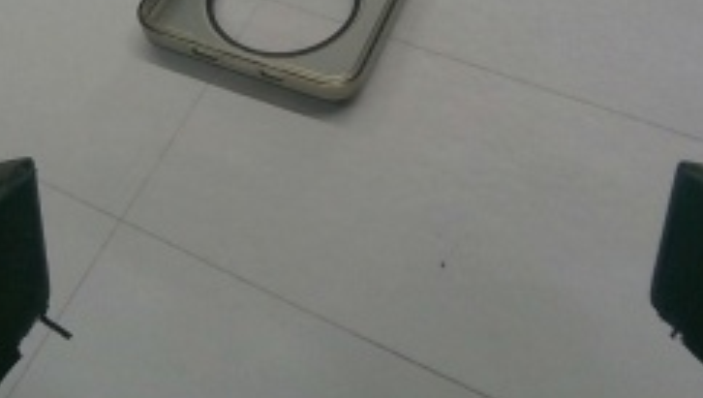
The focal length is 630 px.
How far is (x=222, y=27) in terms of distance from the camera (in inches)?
8.41

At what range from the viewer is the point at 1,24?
8.56 inches

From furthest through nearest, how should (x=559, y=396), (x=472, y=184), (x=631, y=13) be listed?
(x=631, y=13), (x=472, y=184), (x=559, y=396)

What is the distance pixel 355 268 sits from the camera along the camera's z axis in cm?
18.0

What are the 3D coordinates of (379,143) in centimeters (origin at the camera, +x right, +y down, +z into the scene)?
(0.8, -1.7, 19.5)

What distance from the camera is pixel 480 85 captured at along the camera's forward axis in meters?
0.202

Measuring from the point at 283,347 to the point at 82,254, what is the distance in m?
0.067

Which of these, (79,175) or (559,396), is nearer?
(559,396)

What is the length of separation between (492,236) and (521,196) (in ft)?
0.051

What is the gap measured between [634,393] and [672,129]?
0.258 ft

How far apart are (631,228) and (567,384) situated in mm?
48

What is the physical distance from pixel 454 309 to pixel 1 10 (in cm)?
19.3

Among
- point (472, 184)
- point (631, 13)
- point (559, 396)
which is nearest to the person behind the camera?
point (559, 396)

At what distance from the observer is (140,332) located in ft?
0.571

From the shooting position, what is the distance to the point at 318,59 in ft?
0.681

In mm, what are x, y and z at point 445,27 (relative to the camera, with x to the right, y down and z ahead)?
(31, -57, 211)

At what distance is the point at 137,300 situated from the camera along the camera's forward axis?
17.8cm

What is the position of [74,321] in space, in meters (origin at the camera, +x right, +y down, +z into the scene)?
(-0.079, 0.035, 0.175)

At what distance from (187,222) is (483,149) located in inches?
3.61

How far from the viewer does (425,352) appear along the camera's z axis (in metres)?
0.171

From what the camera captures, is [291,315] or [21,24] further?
[21,24]

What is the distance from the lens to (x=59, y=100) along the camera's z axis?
20.4 cm
